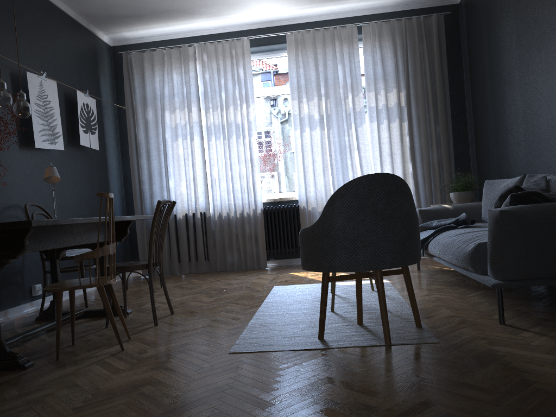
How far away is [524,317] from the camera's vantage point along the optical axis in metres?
2.57

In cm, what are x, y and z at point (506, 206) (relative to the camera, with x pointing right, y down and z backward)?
(124, -5, -261)

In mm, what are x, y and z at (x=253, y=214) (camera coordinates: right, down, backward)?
(-292, -18, -5817)

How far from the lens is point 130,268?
314 cm

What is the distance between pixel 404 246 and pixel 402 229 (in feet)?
0.27

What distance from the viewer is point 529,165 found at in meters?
4.09

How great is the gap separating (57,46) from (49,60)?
0.84 feet

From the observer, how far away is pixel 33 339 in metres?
3.02

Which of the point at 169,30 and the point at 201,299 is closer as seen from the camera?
the point at 201,299

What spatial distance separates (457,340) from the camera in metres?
2.25

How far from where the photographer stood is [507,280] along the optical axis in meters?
2.46

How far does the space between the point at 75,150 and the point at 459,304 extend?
13.2ft

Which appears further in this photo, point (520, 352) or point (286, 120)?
point (286, 120)

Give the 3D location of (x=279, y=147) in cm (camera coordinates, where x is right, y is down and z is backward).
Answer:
(2, -84, -593)

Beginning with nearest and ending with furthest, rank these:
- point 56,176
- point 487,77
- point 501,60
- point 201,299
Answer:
point 56,176 < point 201,299 < point 501,60 < point 487,77

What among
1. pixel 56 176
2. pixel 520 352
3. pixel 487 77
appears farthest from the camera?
pixel 487 77

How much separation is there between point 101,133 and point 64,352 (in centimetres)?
363

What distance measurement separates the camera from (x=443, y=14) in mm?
5528

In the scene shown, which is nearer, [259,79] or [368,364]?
[368,364]

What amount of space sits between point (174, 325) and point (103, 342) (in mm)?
459

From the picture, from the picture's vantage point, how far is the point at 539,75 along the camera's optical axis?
3768 millimetres

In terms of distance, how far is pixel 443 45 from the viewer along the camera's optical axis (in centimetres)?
555

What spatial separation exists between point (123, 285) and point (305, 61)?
11.6 ft
